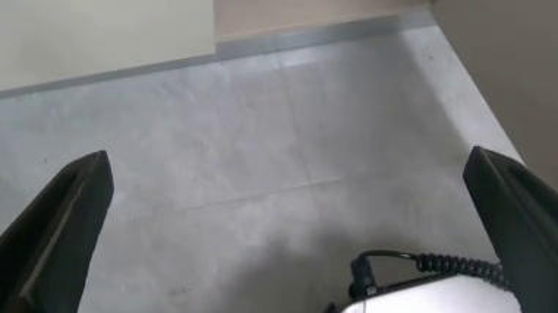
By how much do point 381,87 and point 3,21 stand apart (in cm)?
63.3

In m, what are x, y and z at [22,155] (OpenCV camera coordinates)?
(-0.437, -0.001, 0.793)

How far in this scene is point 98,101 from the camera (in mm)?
846

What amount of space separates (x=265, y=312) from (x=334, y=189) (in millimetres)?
242

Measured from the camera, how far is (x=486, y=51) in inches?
29.74

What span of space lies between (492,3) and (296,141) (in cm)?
36.9

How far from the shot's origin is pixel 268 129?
0.872 metres

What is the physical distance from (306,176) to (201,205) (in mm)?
191

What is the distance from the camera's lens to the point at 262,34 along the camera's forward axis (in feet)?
2.553

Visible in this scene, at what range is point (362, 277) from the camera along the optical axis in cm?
58.2

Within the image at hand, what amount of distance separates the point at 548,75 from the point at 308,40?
408 mm

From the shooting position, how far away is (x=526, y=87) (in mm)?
705

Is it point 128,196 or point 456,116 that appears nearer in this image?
point 128,196

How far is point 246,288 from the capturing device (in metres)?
0.767

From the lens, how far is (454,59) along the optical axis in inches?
38.18

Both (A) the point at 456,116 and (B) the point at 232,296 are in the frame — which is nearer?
(B) the point at 232,296

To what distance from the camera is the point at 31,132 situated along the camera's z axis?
808 millimetres

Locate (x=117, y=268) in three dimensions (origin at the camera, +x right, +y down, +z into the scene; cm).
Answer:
(-26.4, 18.2, 75.8)

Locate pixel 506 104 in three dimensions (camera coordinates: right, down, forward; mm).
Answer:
(342, -78, 751)

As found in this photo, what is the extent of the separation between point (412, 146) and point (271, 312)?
39.2cm
